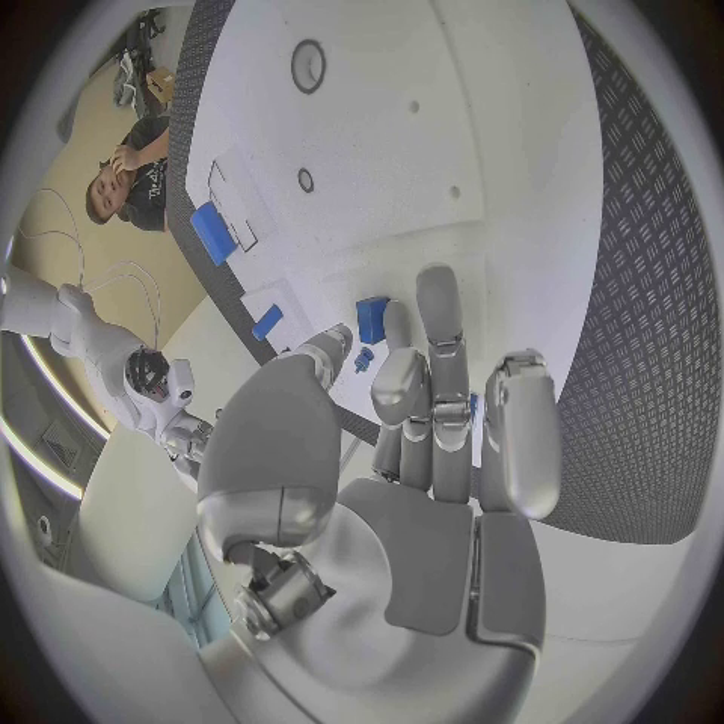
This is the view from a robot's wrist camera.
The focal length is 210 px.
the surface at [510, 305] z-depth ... 87mm
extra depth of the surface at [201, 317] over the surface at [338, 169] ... 1002mm
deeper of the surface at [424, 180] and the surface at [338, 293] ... The surface at [338, 293]
